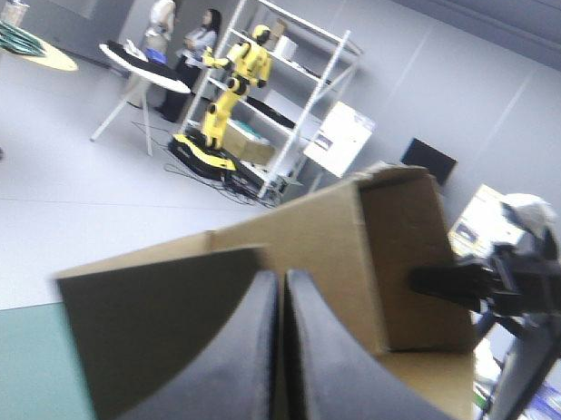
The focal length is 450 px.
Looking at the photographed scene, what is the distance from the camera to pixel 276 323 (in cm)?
10.4

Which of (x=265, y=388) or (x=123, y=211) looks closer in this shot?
(x=265, y=388)

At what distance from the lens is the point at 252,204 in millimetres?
4387

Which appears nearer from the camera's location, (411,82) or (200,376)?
(200,376)

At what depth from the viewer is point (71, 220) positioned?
8.196 ft

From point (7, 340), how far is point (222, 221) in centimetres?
301.0

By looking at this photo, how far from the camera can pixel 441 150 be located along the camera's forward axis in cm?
415.0

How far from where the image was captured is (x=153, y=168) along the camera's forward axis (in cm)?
384.6

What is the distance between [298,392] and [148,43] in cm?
543.8

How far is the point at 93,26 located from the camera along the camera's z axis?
5.218 meters

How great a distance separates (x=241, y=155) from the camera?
486.5cm

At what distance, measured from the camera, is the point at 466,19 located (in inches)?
162.16

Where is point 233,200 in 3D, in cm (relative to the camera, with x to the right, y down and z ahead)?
(-43.7, -9.4, 419.4)

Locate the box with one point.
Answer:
[393,253]

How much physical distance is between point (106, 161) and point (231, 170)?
1425mm

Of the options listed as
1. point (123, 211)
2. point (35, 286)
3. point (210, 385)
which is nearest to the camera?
point (210, 385)

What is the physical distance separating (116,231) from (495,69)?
3.469 metres

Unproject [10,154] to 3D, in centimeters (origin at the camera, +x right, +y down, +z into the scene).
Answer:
(-167.5, -34.6, 280.0)
